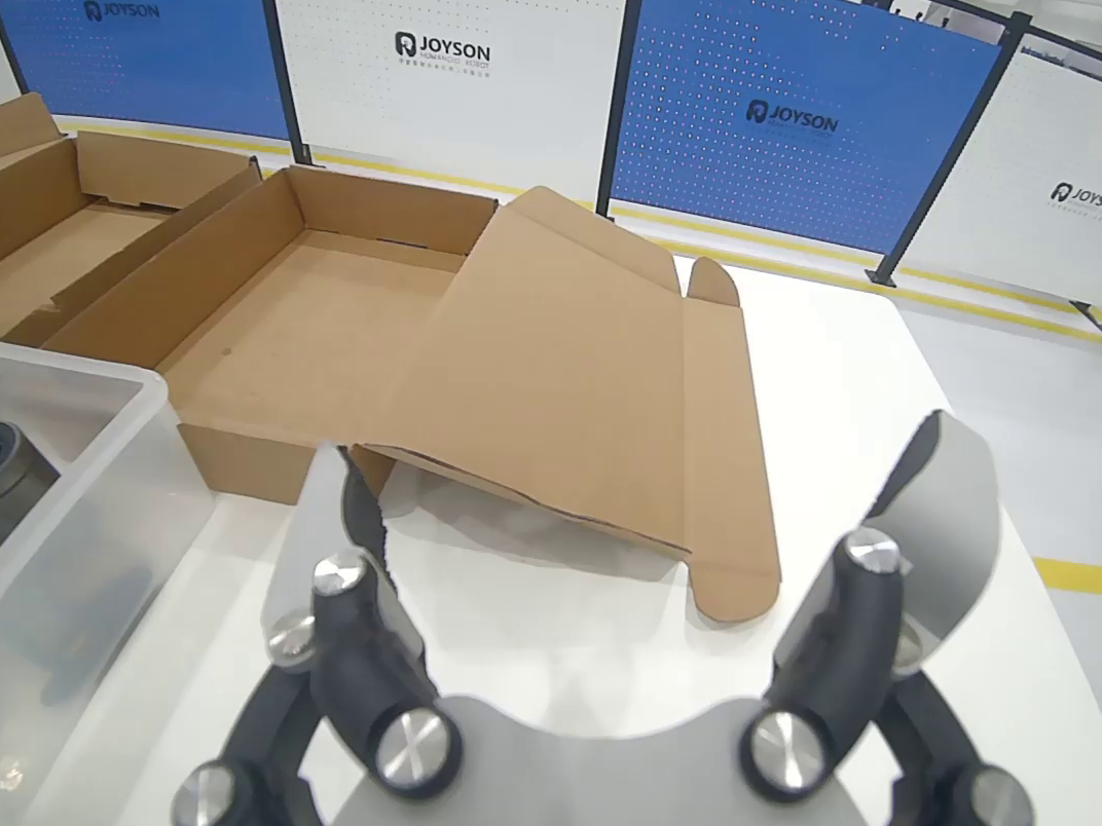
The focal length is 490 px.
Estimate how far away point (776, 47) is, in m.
1.885
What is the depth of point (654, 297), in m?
0.484
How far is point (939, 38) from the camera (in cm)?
179.6
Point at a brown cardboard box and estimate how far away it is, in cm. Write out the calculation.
Location: (550, 370)
Edges: (133, 273), (760, 438)
Size in the image = sqrt((760 - 133)^2 + (438 - 273)^2) = 648 px
Actual size: about 48.1 cm
Distance from the camera = focal length * actual size / size in the image = 490 * 48.1 / 648 = 36.4 cm
